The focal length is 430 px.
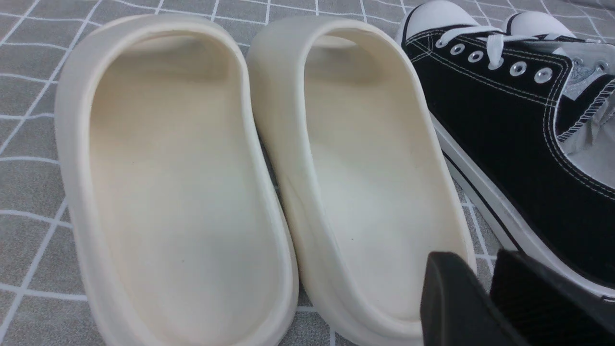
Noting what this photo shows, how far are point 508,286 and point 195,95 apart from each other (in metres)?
0.195

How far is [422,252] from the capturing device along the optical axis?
221 millimetres

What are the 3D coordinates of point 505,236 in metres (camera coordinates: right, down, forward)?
(0.117, 0.034, 0.259)

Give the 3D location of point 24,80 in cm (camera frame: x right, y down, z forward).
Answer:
(-18.1, -6.2, 27.6)

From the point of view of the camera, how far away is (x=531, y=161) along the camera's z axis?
24.7 cm

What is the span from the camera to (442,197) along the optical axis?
0.233 metres

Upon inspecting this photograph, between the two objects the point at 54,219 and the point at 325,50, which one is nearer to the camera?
the point at 54,219

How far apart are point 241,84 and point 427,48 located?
6.20 inches

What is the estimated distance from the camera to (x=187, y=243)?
20.2 centimetres

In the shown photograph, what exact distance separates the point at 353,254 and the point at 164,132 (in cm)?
12.0

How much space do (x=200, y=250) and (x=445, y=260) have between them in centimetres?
12.6

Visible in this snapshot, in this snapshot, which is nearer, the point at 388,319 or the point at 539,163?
the point at 388,319

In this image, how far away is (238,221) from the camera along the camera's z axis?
0.208 m

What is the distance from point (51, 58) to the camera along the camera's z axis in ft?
0.971

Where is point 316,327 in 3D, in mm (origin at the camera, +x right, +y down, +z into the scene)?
(3, 70, 202)

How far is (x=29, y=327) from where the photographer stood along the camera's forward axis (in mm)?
177

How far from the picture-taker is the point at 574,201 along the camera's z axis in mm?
233

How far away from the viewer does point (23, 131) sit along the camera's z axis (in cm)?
24.8

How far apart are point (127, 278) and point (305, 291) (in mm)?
81

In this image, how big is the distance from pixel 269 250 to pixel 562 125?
0.176 metres

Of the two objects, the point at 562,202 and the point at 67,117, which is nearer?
the point at 67,117
